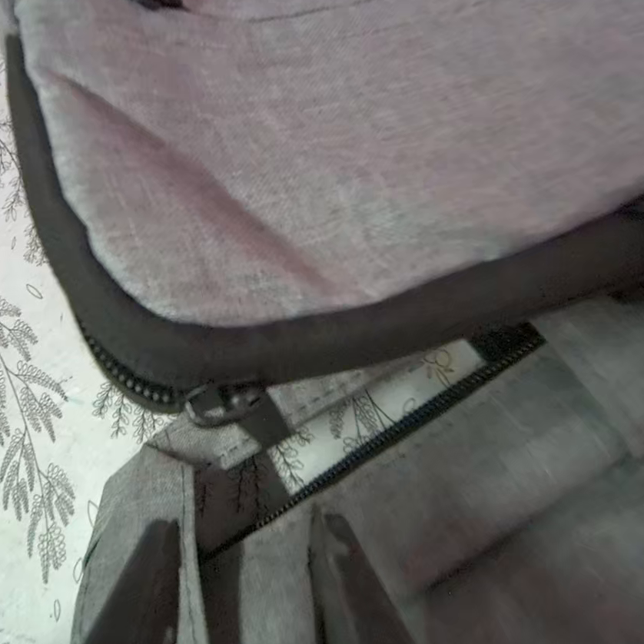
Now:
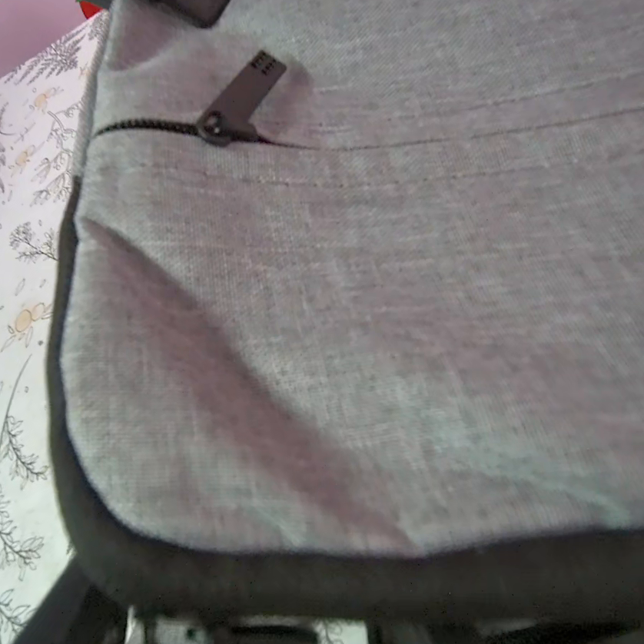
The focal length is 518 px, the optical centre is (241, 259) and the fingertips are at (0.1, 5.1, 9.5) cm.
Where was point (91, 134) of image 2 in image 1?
out of view
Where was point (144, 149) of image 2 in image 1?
[83, 3]
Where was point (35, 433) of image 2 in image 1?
out of view
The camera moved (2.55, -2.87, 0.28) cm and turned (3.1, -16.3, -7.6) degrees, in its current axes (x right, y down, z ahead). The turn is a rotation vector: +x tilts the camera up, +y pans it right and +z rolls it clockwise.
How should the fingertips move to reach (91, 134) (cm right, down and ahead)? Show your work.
Same point in image 1: out of view, so can't triangulate
Depth by eye ~ 11.3 cm
Right of the camera = (x - centre x) * depth / focal length = (91 - 241) * 11.3 / 518 = -3.3 cm
Down from the camera = (y - centre y) * depth / focal length = (134 - 259) * 11.3 / 518 = -2.7 cm
From the fingertips = (right, down, depth) - fingertips = (-3.3, -2.7, 11.3) - (0.1, 5.1, 9.5) = (-3.4, -7.8, 1.8) cm
Between the fingers? no
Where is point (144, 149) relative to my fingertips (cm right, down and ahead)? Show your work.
Same point in image 1: (83, 3)
Lens distortion: small
Without the rotation = (83, 3) rotated by (-3.1, 16.3, 7.6) degrees = (267, 37)
Shift in x = 267 - 144 = 123 px
Pixels from centre = 267 - 241 = 26 px
Depth = (focal length * move right - pixels from centre * move ahead) / shift = (518 * 2.55 - 26 * 0.28) / 123 = (1320.9 - 7.28) / 123 = 1313.62 / 123 = 10.7 cm
Right of the camera ~ -2.0 cm
Down from the camera ~ -2.1 cm
From the fingertips = (right, down, depth) - fingertips = (-2.0, -2.1, 10.7) - (0.1, 5.1, 9.5) = (-2.1, -7.2, 1.2) cm
Between the fingers? no
